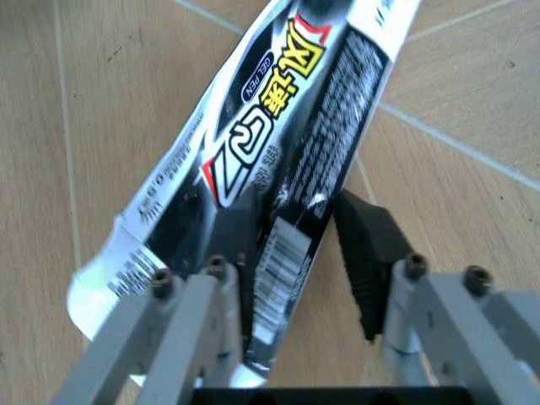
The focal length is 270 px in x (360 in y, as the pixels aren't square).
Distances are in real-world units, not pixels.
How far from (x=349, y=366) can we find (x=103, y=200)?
0.436 ft

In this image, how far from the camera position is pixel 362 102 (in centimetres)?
13.3

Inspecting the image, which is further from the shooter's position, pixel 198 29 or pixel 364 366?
pixel 198 29

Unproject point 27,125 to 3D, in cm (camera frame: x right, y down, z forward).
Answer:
(-12.4, -3.1, 13.9)

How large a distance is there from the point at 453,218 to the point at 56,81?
207 mm

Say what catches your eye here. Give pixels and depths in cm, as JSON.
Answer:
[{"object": "wrapper", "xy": [278, 143], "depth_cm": 13.2}]

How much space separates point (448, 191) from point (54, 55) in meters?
0.209

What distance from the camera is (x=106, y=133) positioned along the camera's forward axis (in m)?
0.140

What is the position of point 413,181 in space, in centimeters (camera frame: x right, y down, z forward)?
(7.0, -0.8, 12.9)

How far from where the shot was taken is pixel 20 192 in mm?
134

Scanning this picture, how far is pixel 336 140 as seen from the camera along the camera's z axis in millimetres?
131

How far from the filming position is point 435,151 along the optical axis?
0.426 feet

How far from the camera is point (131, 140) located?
0.140m

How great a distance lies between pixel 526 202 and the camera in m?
0.120

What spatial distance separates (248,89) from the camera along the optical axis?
0.449 ft

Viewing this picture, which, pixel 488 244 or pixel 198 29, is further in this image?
pixel 198 29

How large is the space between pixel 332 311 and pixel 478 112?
0.099 metres
